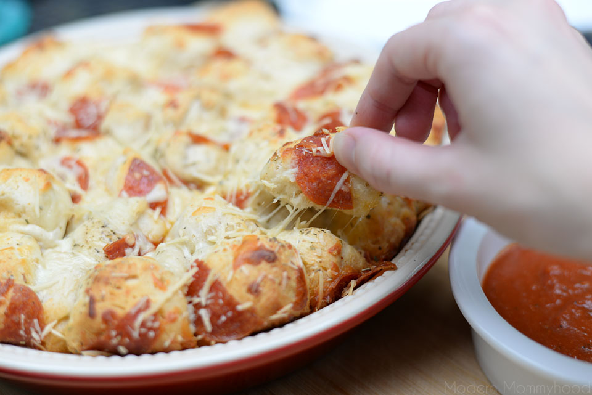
**Question:** Would you say the pepperoni slice at pixel column 219, row 311 or the spot at pixel column 525, row 61 is farther from the camera?
**Answer:** the pepperoni slice at pixel column 219, row 311

**Question:** Which has the lower depth value, the pizza pull-apart bread at pixel column 129, row 310 or the spot at pixel column 396, row 229?
**Answer:** the pizza pull-apart bread at pixel column 129, row 310

**Question:** How far does the spot at pixel column 447, row 329 lie from the point of view of this shot in centimeters?
**Answer:** approx. 39.3 cm

